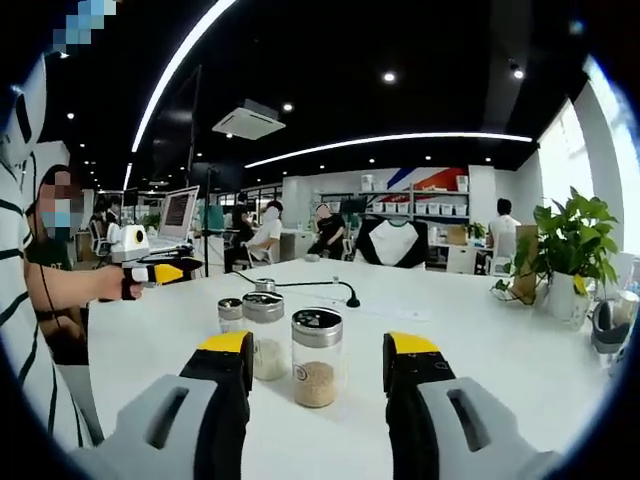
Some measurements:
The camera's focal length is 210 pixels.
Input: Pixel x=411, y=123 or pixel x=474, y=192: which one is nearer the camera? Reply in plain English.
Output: Checking pixel x=411, y=123 against pixel x=474, y=192, the one with less depth is pixel x=411, y=123.
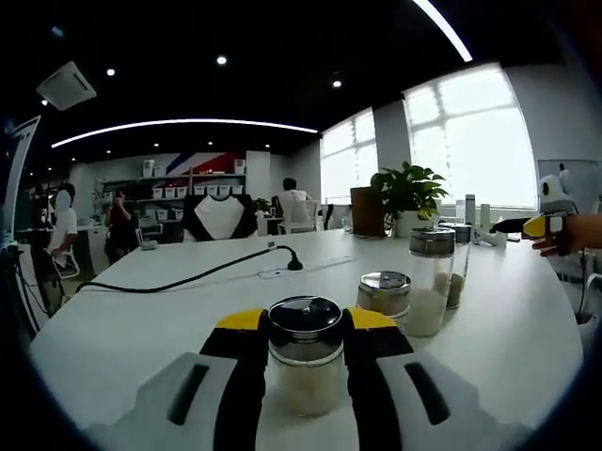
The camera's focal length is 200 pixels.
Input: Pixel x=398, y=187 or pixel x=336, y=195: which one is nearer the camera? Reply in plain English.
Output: Checking pixel x=398, y=187 against pixel x=336, y=195, the one with less depth is pixel x=398, y=187.
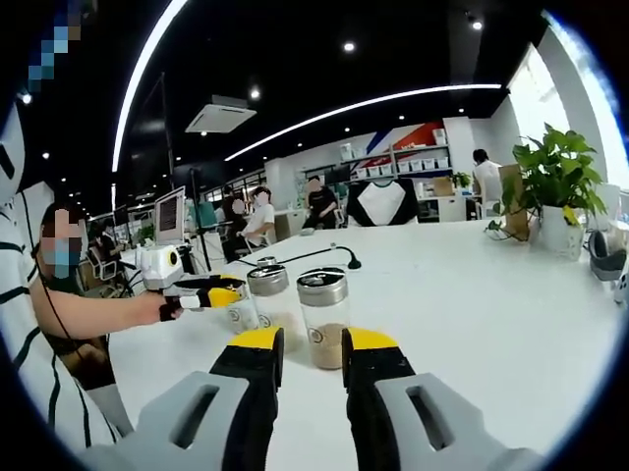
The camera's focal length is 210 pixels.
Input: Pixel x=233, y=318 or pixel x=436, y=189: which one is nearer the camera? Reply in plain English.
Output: Checking pixel x=233, y=318 against pixel x=436, y=189, the one with less depth is pixel x=233, y=318.
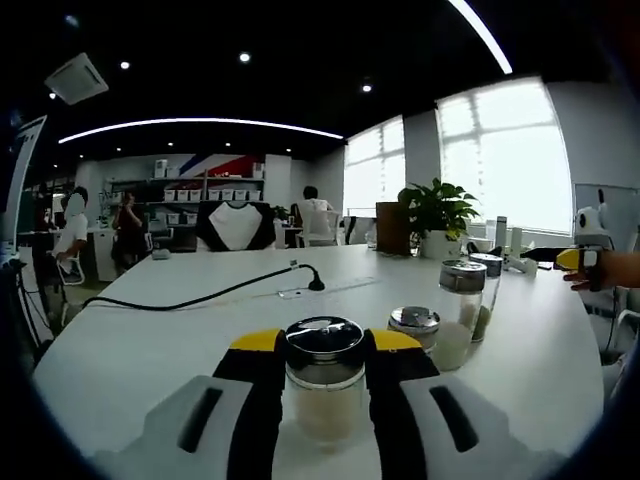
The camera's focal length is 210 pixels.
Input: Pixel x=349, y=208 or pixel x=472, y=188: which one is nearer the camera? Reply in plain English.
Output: Checking pixel x=349, y=208 against pixel x=472, y=188, the one with less depth is pixel x=472, y=188.
